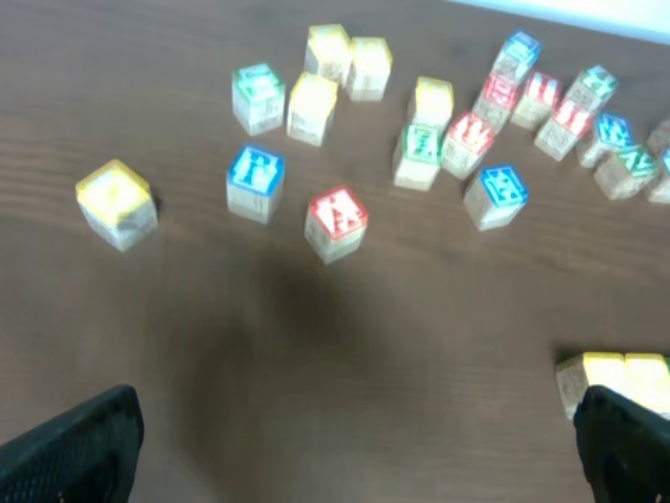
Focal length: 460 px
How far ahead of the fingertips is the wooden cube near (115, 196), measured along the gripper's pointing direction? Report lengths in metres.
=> Around 0.182 metres to go.
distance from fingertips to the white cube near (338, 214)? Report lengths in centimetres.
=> Close to 20.5 centimetres.
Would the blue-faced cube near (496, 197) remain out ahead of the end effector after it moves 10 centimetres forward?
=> yes
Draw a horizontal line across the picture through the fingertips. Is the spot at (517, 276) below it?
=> No.
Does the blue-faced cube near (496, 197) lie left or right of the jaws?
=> Right, I think.
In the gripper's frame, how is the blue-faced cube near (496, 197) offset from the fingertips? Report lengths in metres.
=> It's 0.102 metres right, 0.037 metres down and 0.242 metres forward.
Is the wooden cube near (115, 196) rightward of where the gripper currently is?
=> no
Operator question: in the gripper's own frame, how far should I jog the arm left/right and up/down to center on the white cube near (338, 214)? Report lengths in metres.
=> To line the gripper up with the white cube near (338, 214) in its own frame, it should move 0.010 metres left and 0.035 metres down.
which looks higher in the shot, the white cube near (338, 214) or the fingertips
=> In the shot, the white cube near (338, 214) appears higher than the fingertips.
